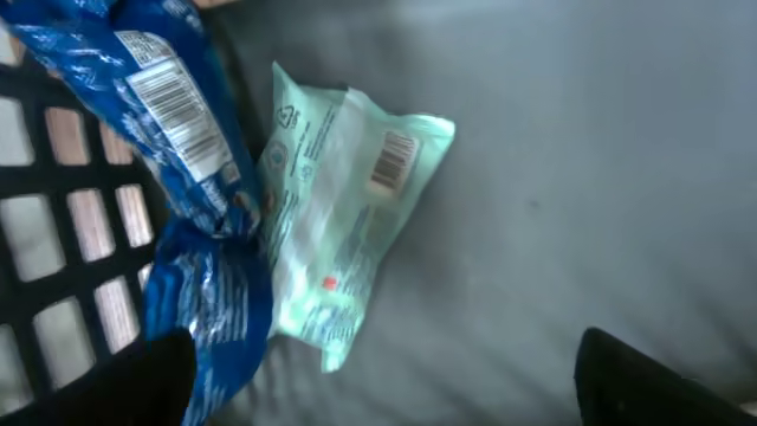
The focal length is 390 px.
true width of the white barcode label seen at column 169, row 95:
1.7 centimeters
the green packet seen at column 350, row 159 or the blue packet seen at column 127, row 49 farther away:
the green packet
